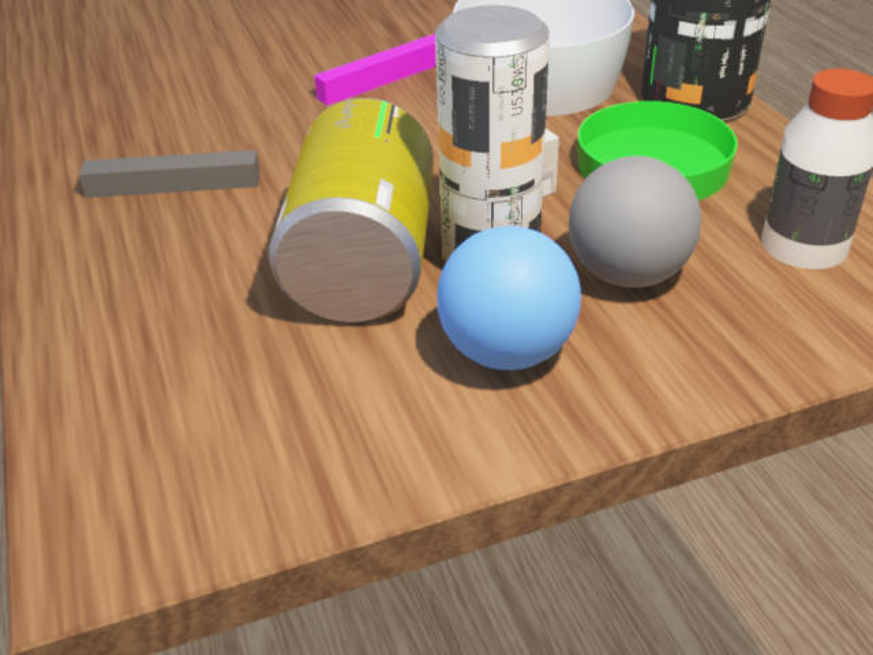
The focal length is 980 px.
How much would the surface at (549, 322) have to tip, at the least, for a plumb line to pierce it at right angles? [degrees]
~77°
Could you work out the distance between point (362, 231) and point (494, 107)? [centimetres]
~8.4cm
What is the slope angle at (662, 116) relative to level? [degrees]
~86°
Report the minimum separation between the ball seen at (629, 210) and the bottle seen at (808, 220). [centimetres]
~4.7cm
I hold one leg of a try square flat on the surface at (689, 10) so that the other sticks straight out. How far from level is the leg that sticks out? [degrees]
~0°
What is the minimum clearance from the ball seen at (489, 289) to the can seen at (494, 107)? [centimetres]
~1.8cm
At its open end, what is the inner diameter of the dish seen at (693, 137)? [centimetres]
~9.3cm
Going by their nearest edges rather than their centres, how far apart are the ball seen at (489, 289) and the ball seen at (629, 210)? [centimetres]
~2.4cm
